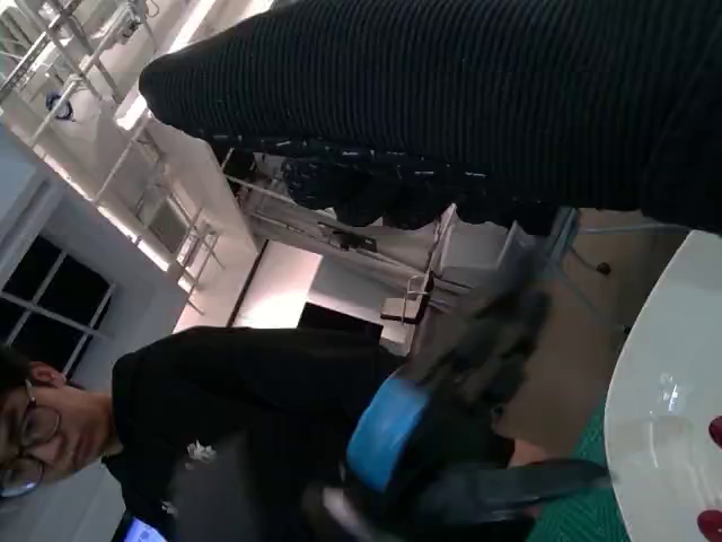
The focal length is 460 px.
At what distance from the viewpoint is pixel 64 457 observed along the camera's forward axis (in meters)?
0.58

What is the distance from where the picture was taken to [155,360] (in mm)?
644

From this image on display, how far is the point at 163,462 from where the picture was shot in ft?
2.00

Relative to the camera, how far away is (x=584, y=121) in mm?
64

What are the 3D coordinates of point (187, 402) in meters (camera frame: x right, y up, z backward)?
(-0.230, -0.178, -0.606)

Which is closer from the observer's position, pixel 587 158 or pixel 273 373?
pixel 587 158

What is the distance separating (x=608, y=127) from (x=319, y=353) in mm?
559

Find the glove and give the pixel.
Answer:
[474,102]

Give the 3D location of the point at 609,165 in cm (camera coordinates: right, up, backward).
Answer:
(3.6, 1.5, -6.5)

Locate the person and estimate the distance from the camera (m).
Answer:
(227,419), 0.589 m

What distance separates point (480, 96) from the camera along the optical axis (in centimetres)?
6.8

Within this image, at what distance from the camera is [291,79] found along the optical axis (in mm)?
77

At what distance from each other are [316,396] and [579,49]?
562 mm

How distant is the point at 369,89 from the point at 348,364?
538mm

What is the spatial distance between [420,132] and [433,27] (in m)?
0.02

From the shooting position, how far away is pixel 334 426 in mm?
588

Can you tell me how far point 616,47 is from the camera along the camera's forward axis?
0.06 m
